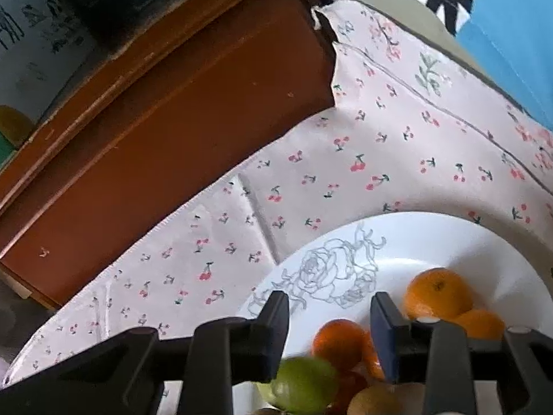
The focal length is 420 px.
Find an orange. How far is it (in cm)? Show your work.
Location: (439, 293)
Endpoints: (405, 292), (472, 295)
Apparent size = √((472 − 405)² + (295 − 292)²) = 67 px
Real size ≈ 3.4 cm
Depth = focal length × real size ÷ apparent size = 420 × 3.4 ÷ 67 = 21.3 cm
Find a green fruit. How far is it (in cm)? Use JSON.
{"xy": [304, 388], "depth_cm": 18.7}
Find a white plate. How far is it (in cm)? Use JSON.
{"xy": [332, 277], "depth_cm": 27.1}
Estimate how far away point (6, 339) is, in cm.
52.7
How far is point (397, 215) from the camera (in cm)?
26.7
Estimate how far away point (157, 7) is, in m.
0.390
